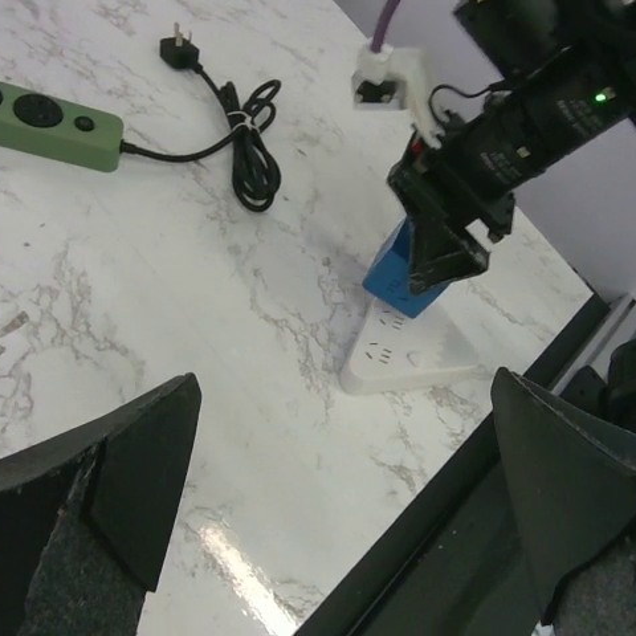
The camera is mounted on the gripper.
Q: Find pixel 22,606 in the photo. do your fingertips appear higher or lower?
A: Higher
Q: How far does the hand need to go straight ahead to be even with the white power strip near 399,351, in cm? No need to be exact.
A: 20 cm
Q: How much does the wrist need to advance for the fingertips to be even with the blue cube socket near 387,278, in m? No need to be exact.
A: 0.23 m
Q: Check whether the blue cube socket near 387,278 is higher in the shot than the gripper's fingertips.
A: Yep
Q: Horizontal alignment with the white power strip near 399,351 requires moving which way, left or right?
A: Right
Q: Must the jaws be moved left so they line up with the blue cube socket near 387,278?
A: Nope
